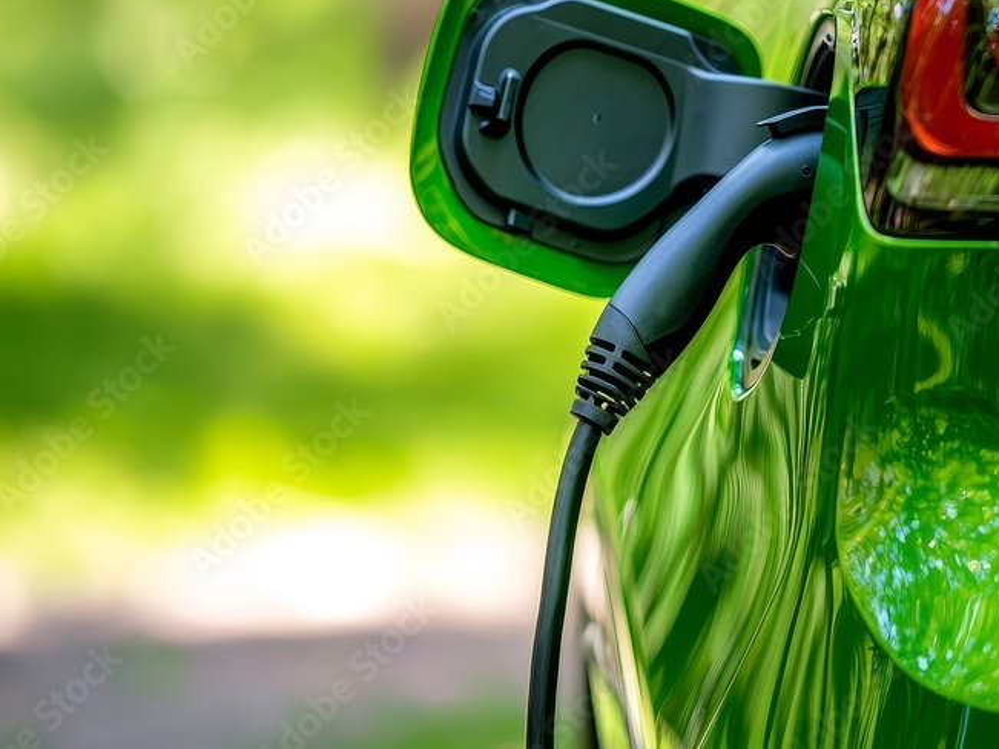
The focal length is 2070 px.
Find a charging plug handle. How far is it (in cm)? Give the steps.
Location: (692, 273)
Opposite edges: (576, 415), (809, 132)
Size in the image = sqrt((809 - 576)**2 + (415 - 132)**2) = 367 px
True size ~ 16.9 cm
Depth = focal length * true size / size in the image = 2070 * 16.9 / 367 = 95.3 cm
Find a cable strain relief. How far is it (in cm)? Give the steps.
Location: (613, 369)
Opposite edges: (605, 432), (620, 312)
Size in the image = sqrt((620 - 605)**2 + (432 - 312)**2) = 121 px
True size ~ 5.8 cm
Depth = focal length * true size / size in the image = 2070 * 5.8 / 121 = 99.2 cm
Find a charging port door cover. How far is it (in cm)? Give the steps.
Location: (579, 115)
Opposite edges: (413, 152), (821, 94)
Size in the image = sqrt((821 - 413)**2 + (152 - 94)**2) = 412 px
True size ~ 20.6 cm
Depth = focal length * true size / size in the image = 2070 * 20.6 / 412 = 103.5 cm
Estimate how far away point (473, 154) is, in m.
1.034
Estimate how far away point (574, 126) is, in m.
1.038
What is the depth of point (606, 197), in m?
1.040
